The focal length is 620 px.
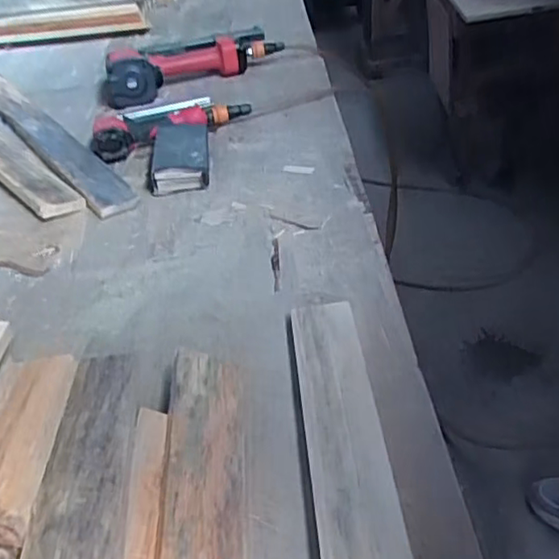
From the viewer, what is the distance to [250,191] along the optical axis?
2.591 ft

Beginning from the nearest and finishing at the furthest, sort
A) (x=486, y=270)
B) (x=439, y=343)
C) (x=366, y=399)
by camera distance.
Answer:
(x=366, y=399), (x=439, y=343), (x=486, y=270)

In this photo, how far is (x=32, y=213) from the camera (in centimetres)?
79.5

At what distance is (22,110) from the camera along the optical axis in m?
1.056

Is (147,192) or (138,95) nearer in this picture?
(147,192)

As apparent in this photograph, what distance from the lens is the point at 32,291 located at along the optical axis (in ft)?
2.249

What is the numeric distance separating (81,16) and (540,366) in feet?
4.057

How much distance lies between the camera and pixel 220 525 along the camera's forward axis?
41.3 cm

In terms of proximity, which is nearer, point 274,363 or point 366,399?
point 366,399

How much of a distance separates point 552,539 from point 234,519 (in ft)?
2.710

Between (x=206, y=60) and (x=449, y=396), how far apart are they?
79.3 cm

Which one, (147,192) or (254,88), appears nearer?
(147,192)

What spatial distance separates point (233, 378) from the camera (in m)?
0.529

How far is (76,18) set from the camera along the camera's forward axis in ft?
4.427

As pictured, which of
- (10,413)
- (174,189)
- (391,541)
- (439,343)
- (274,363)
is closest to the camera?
(391,541)

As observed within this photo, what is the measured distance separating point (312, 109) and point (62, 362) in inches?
24.98

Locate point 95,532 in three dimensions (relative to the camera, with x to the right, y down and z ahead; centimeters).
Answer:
(-11.4, 15.6, 37.8)

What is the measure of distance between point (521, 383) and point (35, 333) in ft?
3.357

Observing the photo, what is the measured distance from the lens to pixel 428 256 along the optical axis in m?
1.671

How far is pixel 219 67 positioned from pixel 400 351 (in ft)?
2.355

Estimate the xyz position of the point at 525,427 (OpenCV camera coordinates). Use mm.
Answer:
(475, 286, 1178)

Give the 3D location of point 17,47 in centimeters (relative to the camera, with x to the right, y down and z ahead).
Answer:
(-55.5, -49.1, 134.6)

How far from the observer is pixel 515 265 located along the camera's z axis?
5.308 ft
